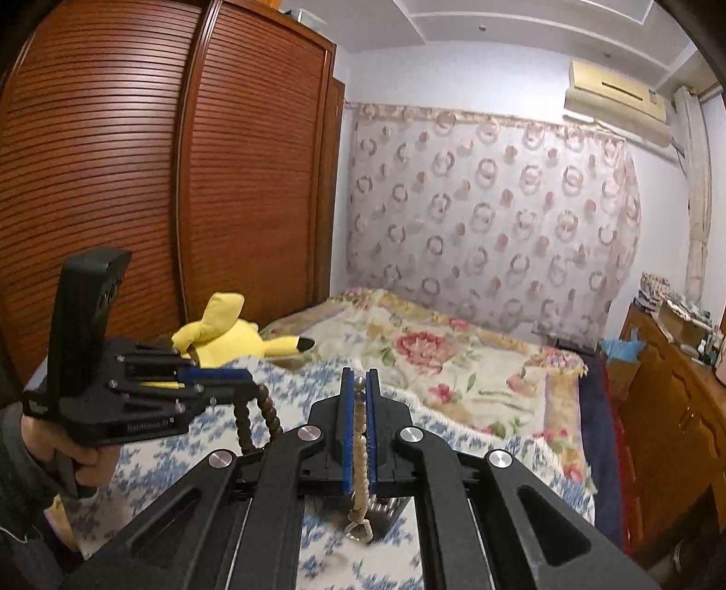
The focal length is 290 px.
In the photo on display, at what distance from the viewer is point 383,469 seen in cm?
6.6

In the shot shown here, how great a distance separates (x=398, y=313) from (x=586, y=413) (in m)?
1.011

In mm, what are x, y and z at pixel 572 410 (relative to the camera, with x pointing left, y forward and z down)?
(-775, 771, 411)

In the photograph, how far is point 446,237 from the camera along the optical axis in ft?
6.567

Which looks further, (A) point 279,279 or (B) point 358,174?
(B) point 358,174

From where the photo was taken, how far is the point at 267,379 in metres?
0.479

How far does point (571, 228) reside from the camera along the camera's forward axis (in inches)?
59.77

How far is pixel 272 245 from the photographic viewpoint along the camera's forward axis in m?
1.176

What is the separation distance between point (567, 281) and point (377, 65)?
2268mm

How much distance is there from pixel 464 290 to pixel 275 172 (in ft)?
5.100

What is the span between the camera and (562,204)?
4.953ft

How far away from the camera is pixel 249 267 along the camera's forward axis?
108.7cm

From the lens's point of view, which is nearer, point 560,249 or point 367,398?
point 367,398

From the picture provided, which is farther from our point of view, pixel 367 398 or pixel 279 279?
pixel 279 279

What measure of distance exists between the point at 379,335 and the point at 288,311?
47.1cm

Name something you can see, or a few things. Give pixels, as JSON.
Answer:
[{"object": "pale bead necklace", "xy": [360, 451]}]

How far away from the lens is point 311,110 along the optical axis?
1119 mm

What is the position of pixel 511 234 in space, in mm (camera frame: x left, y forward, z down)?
(-1029, 1764, -433)
